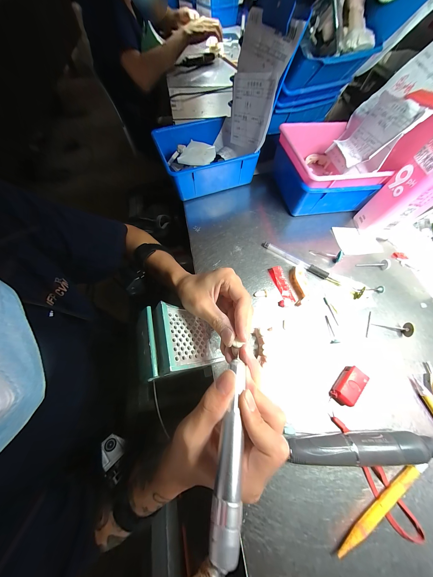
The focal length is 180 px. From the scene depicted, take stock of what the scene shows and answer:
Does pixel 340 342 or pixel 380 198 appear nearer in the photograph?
pixel 340 342

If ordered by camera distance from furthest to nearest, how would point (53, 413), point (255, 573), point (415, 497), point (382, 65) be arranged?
1. point (382, 65)
2. point (53, 413)
3. point (415, 497)
4. point (255, 573)

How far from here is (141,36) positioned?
0.697 meters

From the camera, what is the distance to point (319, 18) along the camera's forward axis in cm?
28.2

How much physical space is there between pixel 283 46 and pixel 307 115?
16.5 centimetres

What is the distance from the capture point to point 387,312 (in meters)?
0.274

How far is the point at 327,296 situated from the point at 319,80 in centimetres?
37.7

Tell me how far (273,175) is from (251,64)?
16.9 centimetres

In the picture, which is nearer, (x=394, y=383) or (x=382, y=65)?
(x=394, y=383)

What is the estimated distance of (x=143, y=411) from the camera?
30.4cm

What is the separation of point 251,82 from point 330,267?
0.326 metres

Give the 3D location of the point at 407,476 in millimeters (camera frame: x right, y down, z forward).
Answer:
(197, 195, 188)

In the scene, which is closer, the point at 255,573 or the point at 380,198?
the point at 255,573

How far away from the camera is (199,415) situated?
0.140 meters

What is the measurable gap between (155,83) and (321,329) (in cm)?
94.4

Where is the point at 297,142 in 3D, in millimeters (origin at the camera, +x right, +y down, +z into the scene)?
(162, -294, 365)

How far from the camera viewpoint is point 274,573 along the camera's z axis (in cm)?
16.4

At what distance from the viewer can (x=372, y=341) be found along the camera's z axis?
256 millimetres

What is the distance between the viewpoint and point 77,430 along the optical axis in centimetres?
25.1

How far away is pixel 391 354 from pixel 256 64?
0.488 meters

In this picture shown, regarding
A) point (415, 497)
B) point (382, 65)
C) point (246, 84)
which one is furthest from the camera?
point (382, 65)

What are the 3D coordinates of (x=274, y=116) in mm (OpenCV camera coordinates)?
(111, -330, 349)

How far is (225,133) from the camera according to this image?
0.392 m
